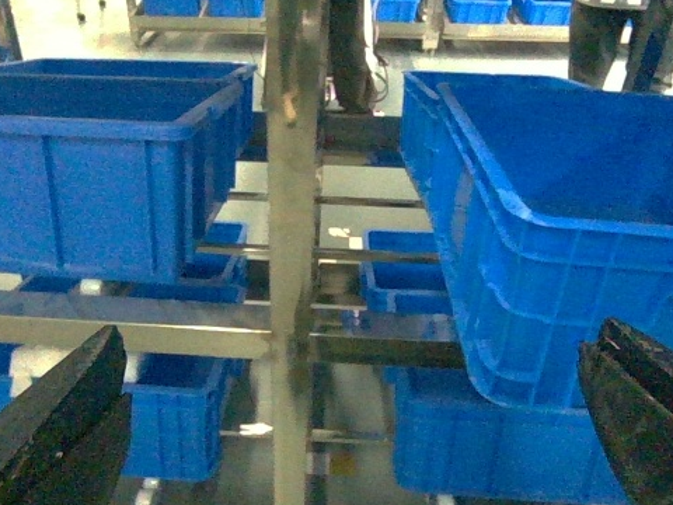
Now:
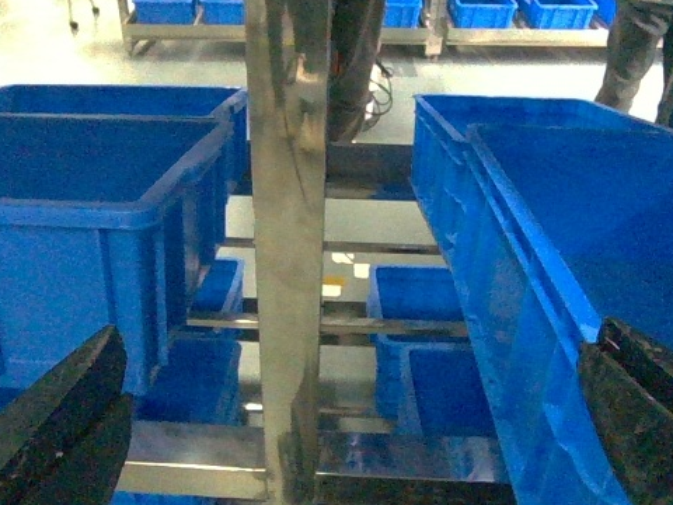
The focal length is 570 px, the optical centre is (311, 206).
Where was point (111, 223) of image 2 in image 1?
[155, 136]
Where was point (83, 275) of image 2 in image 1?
[130, 180]
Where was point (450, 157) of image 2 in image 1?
[429, 115]
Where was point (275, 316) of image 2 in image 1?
[281, 191]
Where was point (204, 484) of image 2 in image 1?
[219, 343]
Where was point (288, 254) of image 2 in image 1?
[291, 140]
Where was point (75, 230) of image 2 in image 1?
[125, 143]
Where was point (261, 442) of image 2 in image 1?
[267, 314]
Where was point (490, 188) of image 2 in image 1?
[453, 124]
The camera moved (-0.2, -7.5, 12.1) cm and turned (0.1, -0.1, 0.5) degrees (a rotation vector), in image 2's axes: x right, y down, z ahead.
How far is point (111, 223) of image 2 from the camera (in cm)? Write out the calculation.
In image 1: (155, 136)
Lens distortion: small
Corrected for the turn = (155, 136) rotated by (-0.1, 0.1, -0.5) degrees = (156, 138)
Parallax in y = 138 - 223 = -85 px
Pixels from centre = 138 - 206 = -68 px
Depth = (focal length × move down - pixels from centre × move ahead) / parallax = (570 × (-7.5) - (-68) × 12.1) / (-85) = (-4275 - (-822.8)) / (-85) = -3452.2 / (-85) = 40.6 cm
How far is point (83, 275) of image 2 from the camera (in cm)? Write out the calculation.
In image 1: (130, 180)
Lens distortion: small
Corrected for the turn = (130, 180) rotated by (-0.1, 0.1, -0.5) degrees = (131, 183)
Parallax in y = 183 - 275 = -92 px
Pixels from centre = 183 - 206 = -23 px
Depth = (focal length × move down - pixels from centre × move ahead) / parallax = (570 × (-7.5) - (-23) × 12.1) / (-92) = (-4275 - (-278.3)) / (-92) = -3996.7 / (-92) = 43.4 cm
